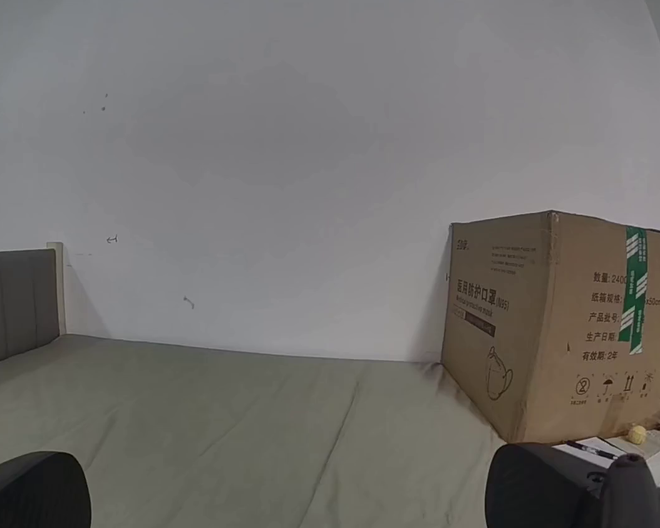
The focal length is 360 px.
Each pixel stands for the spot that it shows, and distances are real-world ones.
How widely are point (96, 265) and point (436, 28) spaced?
65.26 inches

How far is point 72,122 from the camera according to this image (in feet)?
3.827

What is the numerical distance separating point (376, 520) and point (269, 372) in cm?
65.5

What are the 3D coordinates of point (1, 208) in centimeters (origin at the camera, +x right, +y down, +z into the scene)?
(-150.8, -28.8, 116.3)

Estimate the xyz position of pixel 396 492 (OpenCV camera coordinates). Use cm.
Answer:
(12.0, 37.0, 50.2)

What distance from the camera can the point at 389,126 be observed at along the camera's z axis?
121.7 cm

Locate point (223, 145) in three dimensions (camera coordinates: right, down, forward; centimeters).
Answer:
(-37.2, -43.1, 120.1)

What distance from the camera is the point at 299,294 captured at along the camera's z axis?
48.67 inches

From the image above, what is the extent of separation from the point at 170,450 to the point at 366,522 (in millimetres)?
376

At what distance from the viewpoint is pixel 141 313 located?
1.220 metres

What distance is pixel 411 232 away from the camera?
1.239 m

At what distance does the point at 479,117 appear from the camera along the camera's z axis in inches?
48.18

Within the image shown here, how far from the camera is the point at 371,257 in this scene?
4.065ft

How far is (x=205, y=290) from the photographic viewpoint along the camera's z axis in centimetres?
122.5

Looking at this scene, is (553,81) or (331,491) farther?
(553,81)

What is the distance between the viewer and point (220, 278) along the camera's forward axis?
122.4 centimetres

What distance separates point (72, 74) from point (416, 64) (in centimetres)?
144.8

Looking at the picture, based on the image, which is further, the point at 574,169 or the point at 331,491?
the point at 574,169

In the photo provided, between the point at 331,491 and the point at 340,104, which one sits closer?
the point at 331,491

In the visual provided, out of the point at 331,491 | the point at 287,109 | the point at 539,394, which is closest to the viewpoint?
the point at 331,491

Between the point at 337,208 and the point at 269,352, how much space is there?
565 millimetres

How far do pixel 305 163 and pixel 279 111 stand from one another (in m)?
0.218

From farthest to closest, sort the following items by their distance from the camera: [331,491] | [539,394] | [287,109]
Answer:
[287,109] → [539,394] → [331,491]
